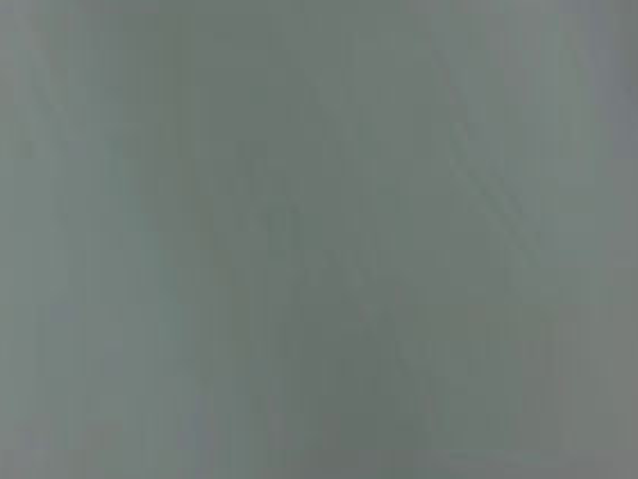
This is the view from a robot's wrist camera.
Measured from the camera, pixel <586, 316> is 20.6 cm away.
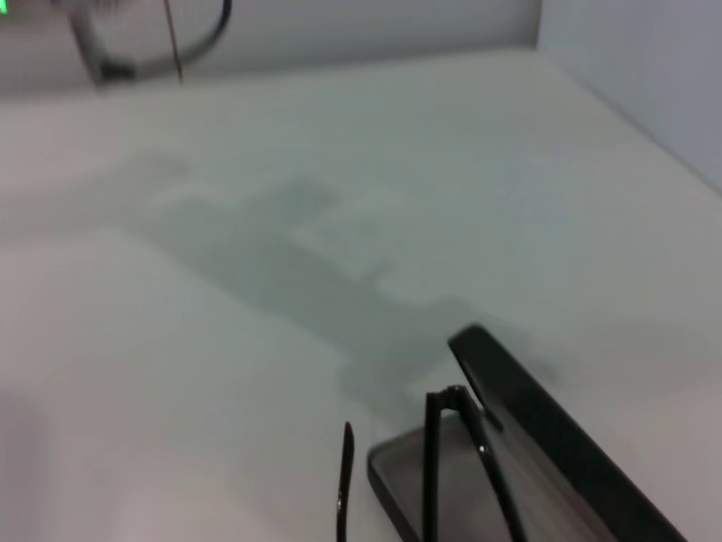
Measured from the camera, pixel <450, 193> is 49.2 cm away.
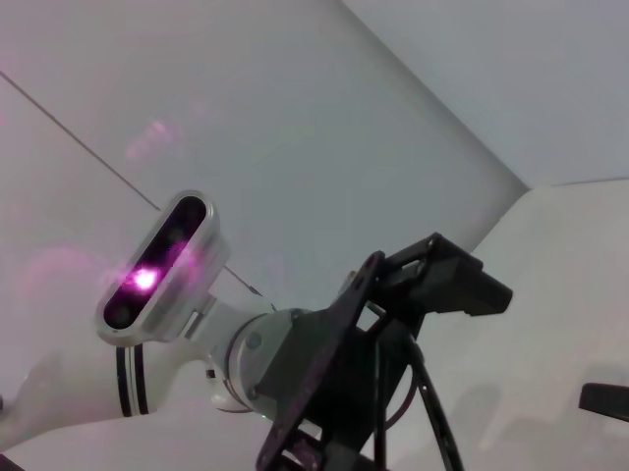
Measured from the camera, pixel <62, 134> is 71.1 cm away.
